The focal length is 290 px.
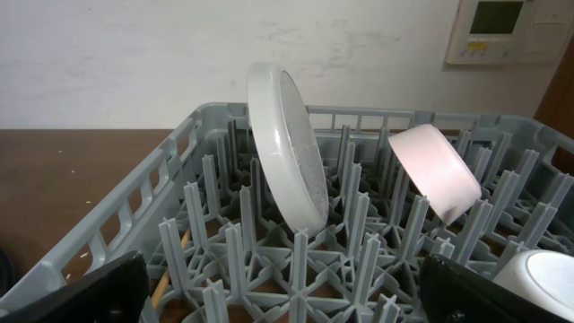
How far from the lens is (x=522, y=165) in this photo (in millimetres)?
347

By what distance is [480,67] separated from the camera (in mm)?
577

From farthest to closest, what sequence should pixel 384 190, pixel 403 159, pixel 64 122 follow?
pixel 64 122 → pixel 384 190 → pixel 403 159

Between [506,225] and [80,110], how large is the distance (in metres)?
0.761

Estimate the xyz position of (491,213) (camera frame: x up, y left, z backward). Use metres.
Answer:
(-0.058, -0.231, -0.321)

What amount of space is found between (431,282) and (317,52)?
0.533 m

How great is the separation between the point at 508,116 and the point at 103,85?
71.9 centimetres

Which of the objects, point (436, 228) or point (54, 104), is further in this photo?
point (54, 104)

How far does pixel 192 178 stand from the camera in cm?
39.9

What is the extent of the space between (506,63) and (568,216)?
35.6 centimetres

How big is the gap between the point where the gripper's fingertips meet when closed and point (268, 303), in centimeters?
18.9

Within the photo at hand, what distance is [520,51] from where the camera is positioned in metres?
0.559

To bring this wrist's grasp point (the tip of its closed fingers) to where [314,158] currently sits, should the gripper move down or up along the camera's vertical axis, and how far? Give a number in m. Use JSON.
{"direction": "up", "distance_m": 0.038}

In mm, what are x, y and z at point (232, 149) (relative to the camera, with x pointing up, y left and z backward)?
(18, 78, -441)

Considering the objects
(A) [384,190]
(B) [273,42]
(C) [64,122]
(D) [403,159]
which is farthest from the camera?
(C) [64,122]

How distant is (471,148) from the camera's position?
45.8cm

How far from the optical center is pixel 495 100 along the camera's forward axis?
611 millimetres

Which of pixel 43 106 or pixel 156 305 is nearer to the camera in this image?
pixel 156 305

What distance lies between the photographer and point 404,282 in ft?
0.916

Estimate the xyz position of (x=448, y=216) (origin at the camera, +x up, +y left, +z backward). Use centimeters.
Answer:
(-5.6, -16.7, -29.4)

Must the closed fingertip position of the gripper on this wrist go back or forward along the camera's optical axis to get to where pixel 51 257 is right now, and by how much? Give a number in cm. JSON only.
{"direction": "forward", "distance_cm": 9.1}

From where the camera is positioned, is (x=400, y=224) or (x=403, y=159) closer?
(x=403, y=159)

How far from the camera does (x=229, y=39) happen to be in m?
0.546

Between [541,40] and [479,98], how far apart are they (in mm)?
138

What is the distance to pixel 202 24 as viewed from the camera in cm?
53.3

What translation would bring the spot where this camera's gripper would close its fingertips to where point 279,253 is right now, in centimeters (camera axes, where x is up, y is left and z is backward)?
(-6.2, 0.5, -20.9)

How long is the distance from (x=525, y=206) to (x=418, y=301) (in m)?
0.247
